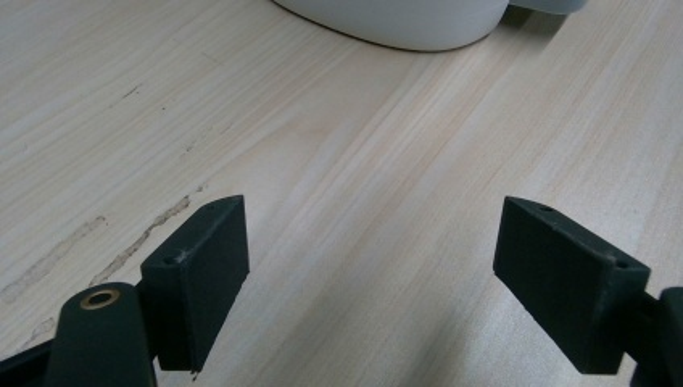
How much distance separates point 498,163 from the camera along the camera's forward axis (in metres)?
0.155

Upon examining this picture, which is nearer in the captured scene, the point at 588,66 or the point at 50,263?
the point at 50,263

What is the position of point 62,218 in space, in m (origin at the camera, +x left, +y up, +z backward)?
(0.125, -0.011, -0.155)

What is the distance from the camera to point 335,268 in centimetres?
13.6

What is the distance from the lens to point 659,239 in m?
0.133

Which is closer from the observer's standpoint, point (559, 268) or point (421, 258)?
point (559, 268)

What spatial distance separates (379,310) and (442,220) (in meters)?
0.045

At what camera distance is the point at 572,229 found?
0.075 metres

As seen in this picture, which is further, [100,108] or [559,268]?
[100,108]

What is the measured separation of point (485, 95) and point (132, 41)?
8.35 inches

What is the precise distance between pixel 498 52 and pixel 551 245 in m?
0.152

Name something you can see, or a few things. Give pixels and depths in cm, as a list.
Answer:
- white bin [403, 20]: 17.8 cm

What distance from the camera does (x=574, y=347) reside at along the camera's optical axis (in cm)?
7.1

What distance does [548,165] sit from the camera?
6.04 inches

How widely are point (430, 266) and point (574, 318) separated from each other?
65mm

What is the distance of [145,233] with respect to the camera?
14.8 centimetres

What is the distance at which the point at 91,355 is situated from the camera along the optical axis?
51mm

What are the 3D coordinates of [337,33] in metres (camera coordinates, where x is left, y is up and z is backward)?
(0.003, 0.096, -0.208)
